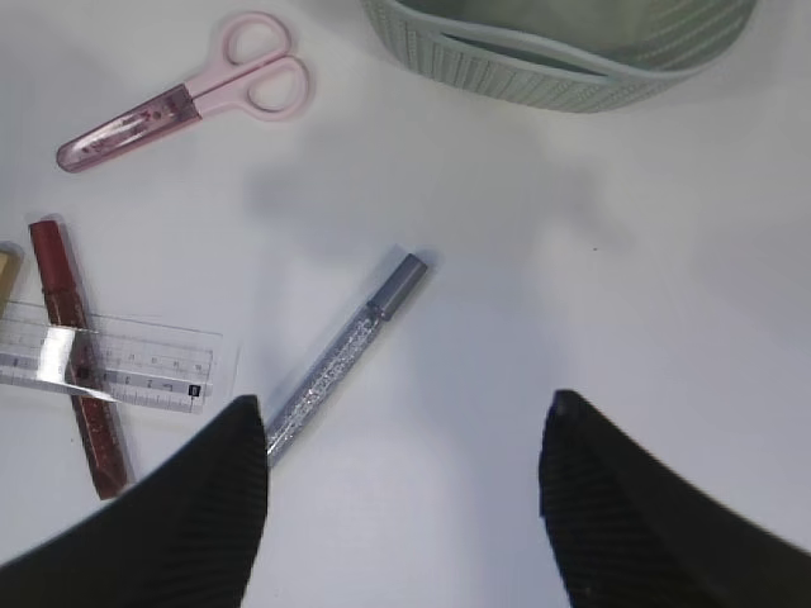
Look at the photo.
Q: In the gripper's camera frame: up or down to point at the scissors at column 223, row 88?
A: up
Q: How far does the hand need to go straight ahead to be even with the scissors at column 223, row 88, in mm? Leave out the unit.
A: 209
Q: Which way, and how far, should the hand shift sideways to be centered on the scissors at column 223, row 88, in mm? Leave out the unit. Positive means left.
A: +80
